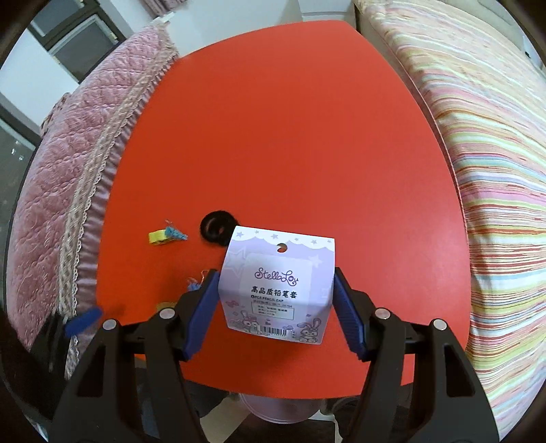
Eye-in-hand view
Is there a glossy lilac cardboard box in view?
yes

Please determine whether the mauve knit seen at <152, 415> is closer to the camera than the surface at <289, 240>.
I can't answer that: there isn't a mauve knit in the photo.

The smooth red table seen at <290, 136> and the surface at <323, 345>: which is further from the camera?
the smooth red table seen at <290, 136>

